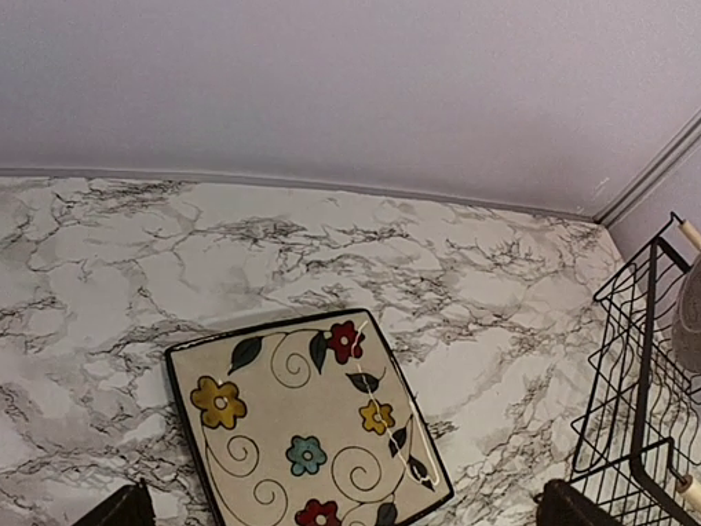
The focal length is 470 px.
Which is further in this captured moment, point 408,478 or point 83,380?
point 408,478

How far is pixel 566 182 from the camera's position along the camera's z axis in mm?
760

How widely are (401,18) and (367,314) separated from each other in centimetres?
30.9

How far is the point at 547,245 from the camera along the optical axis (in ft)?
2.387

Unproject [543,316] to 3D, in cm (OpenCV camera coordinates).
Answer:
(27.3, 7.4, 61.8)

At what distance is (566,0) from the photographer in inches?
17.52

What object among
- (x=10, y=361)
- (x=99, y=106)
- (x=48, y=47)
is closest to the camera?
(x=10, y=361)

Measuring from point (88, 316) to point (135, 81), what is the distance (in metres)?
0.234

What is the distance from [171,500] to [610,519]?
0.339 metres

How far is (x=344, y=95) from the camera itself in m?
0.503

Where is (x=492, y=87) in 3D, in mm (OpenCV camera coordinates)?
(179, -221, 541)

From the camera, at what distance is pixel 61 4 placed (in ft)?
1.035

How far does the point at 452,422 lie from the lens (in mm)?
458

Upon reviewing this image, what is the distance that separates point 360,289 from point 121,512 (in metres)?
0.441

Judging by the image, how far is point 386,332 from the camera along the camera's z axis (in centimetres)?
49.3

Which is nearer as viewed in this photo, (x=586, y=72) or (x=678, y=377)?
(x=586, y=72)

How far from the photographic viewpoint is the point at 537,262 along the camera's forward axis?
0.688 m

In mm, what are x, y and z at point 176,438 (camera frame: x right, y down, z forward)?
(-143, 144, 346)

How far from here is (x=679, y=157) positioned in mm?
737

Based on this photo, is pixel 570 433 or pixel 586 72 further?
pixel 586 72

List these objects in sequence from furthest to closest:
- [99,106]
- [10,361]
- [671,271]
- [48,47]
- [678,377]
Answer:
[671,271] → [678,377] → [99,106] → [48,47] → [10,361]

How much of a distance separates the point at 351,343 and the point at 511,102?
0.380 m

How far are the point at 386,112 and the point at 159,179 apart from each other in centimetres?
27.7
